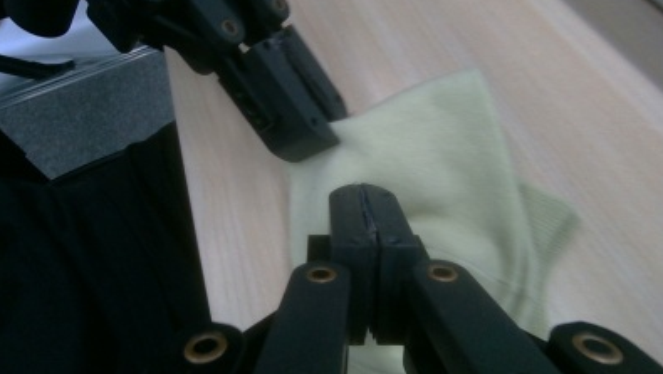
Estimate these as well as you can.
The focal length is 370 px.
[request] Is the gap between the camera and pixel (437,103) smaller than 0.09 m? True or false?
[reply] false
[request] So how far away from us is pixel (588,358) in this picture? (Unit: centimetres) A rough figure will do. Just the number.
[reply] 5
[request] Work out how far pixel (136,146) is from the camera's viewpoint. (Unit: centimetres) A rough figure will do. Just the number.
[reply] 31
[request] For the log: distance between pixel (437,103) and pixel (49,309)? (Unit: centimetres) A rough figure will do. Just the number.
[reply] 24
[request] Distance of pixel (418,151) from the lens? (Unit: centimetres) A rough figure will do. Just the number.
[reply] 14
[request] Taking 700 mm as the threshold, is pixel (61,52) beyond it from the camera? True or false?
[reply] true
